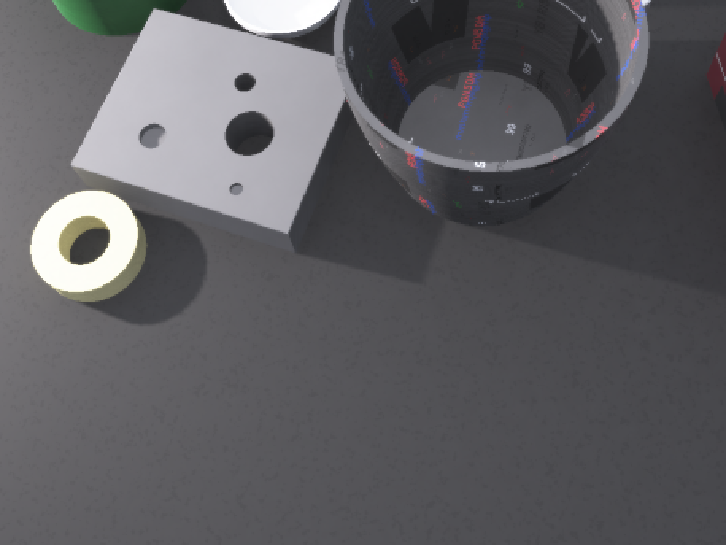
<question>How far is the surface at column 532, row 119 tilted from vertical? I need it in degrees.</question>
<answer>Approx. 90°</answer>
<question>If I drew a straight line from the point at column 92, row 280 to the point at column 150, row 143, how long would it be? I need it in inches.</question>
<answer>Approx. 4 inches</answer>
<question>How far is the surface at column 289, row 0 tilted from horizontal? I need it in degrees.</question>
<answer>Approx. 0°</answer>
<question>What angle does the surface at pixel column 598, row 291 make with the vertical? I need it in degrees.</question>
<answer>Approx. 90°</answer>
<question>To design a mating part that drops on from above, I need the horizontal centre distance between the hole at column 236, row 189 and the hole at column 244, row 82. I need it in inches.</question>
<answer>Approx. 3 inches</answer>
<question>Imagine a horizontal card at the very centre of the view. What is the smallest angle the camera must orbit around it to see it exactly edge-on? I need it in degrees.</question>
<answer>Approx. 69°</answer>
